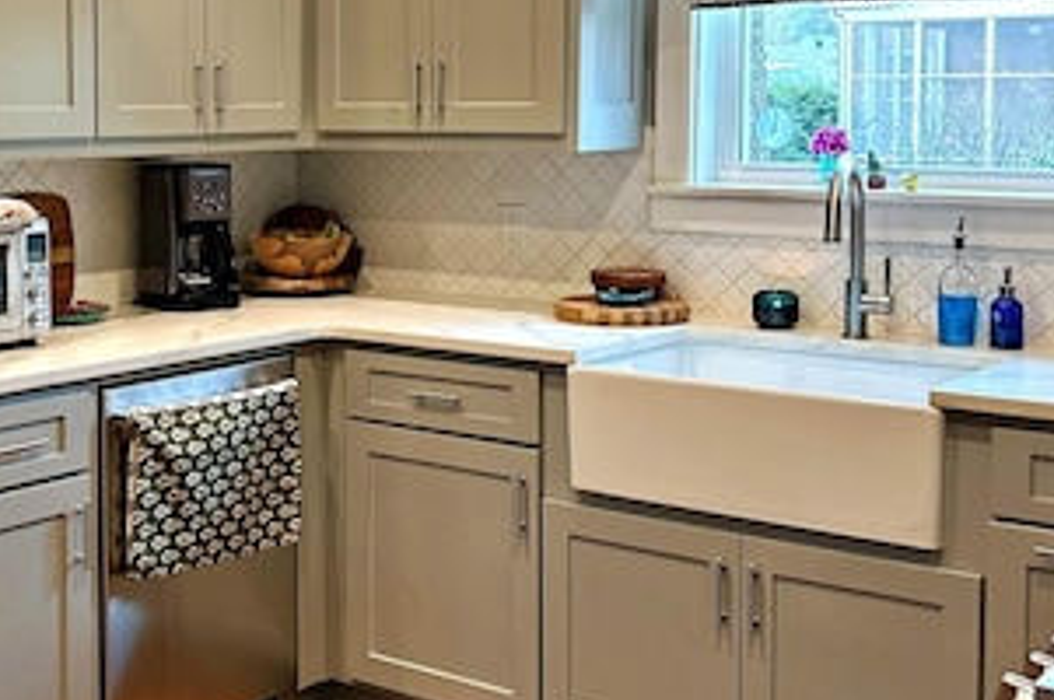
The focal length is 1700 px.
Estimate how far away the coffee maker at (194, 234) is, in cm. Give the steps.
Edge pixels: (188, 161), (188, 309)
Real size ~ 34.5 cm
Size in the image = 309 - 161 = 148 px
Depth = focal length * real size / size in the image = 1700 * 34.5 / 148 = 396.3 cm
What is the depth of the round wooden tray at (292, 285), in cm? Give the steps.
Edge pixels: (241, 280), (357, 284)
Real size ~ 28.6 cm
Size in the image = sqrt((357 - 241)**2 + (284 - 280)**2) = 116 px
Depth = focal length * real size / size in the image = 1700 * 28.6 / 116 = 419.1 cm
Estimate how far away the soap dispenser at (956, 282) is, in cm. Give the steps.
Edge pixels: (961, 216), (961, 347)
Real size ~ 25.9 cm
Size in the image = 347 - 216 = 131 px
Depth = focal length * real size / size in the image = 1700 * 25.9 / 131 = 336.1 cm
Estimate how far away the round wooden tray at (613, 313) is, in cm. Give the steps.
Edge pixels: (553, 310), (690, 313)
Real size ~ 29.8 cm
Size in the image = sqrt((690 - 553)**2 + (313 - 310)**2) = 137 px
Depth = focal length * real size / size in the image = 1700 * 29.8 / 137 = 369.8 cm
